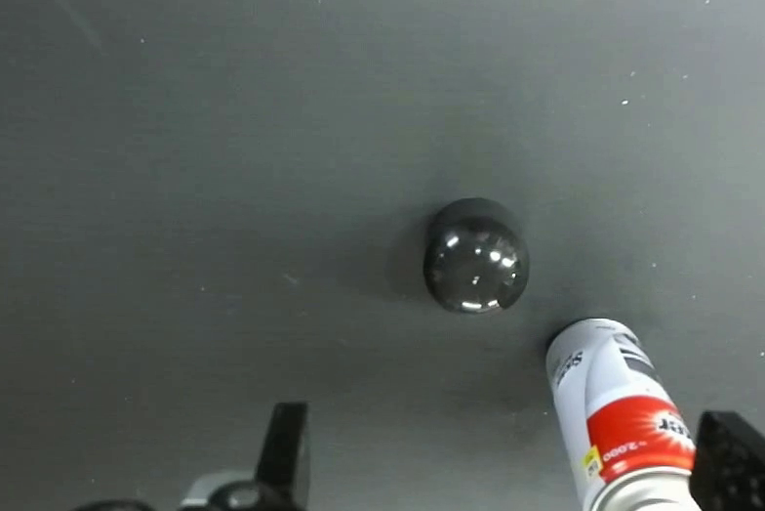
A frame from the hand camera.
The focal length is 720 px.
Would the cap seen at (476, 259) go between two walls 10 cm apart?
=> yes
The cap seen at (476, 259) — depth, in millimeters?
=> Around 341 mm.
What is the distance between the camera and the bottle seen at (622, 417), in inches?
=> Looks like 11.9 in.
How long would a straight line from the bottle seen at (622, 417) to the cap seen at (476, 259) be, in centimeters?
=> Estimated: 9.9 cm.
